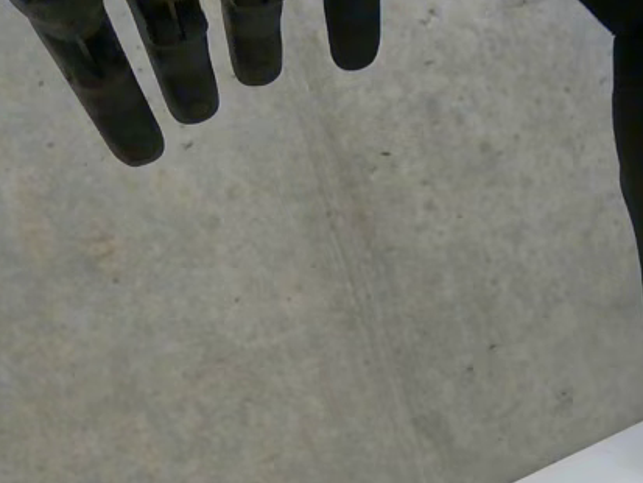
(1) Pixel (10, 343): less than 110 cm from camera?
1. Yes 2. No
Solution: 1. Yes
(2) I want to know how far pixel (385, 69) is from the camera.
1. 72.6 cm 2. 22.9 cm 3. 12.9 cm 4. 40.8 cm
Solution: 1. 72.6 cm
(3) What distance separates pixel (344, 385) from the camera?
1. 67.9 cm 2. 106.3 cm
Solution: 1. 67.9 cm
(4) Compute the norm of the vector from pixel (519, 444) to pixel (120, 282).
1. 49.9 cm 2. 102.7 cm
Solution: 1. 49.9 cm
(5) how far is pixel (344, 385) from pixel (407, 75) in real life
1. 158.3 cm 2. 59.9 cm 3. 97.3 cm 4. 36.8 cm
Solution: 4. 36.8 cm
